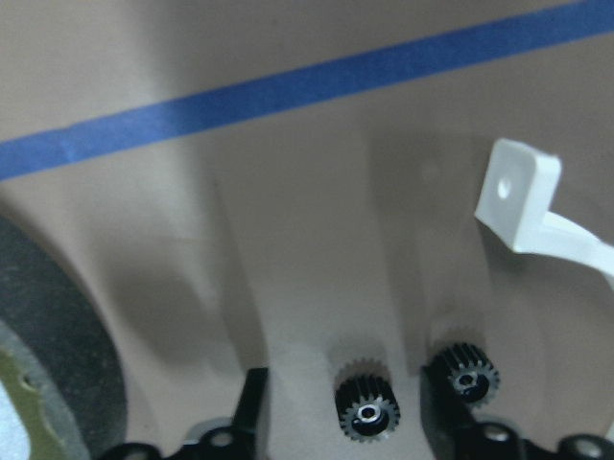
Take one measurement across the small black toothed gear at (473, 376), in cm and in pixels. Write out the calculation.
Physical size ≈ 2.2 cm
Edge pixels: (448, 347), (491, 397)
Apparent size = √((491 - 448)² + (397 - 347)²) = 66 px
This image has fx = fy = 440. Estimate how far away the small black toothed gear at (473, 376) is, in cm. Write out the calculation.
Distance from the camera = focal length × physical size / apparent size = 440 × 2.2 / 66 = 14.7 cm
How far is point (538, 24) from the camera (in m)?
0.122
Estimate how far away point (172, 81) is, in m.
0.119
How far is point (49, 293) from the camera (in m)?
0.124
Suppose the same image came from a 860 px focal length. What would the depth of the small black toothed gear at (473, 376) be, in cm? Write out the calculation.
Distance from the camera = focal length × physical size / apparent size = 860 × 2.2 / 66 = 28.7 cm
